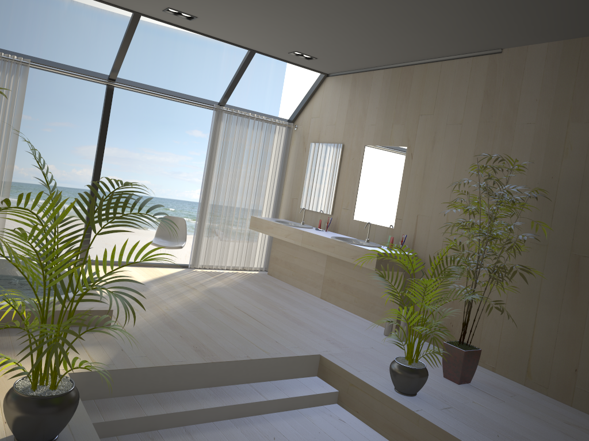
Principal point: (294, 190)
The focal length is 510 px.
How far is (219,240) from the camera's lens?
260 inches

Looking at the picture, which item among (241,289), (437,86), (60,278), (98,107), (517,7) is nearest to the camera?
(60,278)

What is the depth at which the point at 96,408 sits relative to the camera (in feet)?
9.53

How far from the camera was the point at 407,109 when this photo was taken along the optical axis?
537cm

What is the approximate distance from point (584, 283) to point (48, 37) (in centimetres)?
1500

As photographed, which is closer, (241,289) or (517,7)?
(517,7)

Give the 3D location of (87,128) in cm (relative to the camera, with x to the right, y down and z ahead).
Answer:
(-619, -185, 1525)

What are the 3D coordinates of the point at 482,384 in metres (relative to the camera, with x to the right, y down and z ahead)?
(1.42, 1.48, 3.86)

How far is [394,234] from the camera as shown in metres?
5.30

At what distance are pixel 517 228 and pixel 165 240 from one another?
12.5ft

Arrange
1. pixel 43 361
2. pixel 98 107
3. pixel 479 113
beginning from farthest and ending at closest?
pixel 98 107, pixel 479 113, pixel 43 361

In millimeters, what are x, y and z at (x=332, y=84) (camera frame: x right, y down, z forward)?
(482, -1348, 6508)

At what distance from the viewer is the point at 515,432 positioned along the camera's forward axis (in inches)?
121

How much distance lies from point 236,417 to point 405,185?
2.94 m

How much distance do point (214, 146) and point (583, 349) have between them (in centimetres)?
449

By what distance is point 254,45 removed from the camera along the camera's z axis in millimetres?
5738

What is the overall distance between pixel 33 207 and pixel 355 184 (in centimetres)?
430

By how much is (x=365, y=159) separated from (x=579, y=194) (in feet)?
7.97

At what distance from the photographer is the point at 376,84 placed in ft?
19.1

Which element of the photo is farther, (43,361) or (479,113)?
(479,113)

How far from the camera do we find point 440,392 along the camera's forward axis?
11.6 ft

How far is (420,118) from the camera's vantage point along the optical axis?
5215mm

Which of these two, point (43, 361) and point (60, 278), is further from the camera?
point (43, 361)
